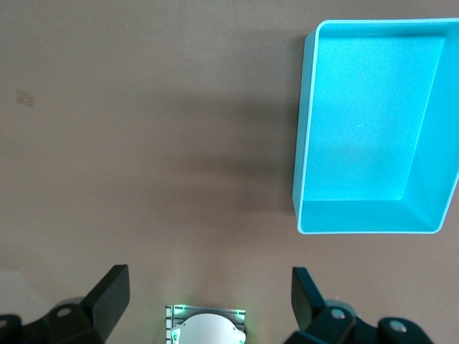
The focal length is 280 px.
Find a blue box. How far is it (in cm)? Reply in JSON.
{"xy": [373, 122], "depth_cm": 49.0}
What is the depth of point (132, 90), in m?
0.478
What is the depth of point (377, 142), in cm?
50.5
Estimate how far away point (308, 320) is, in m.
0.118
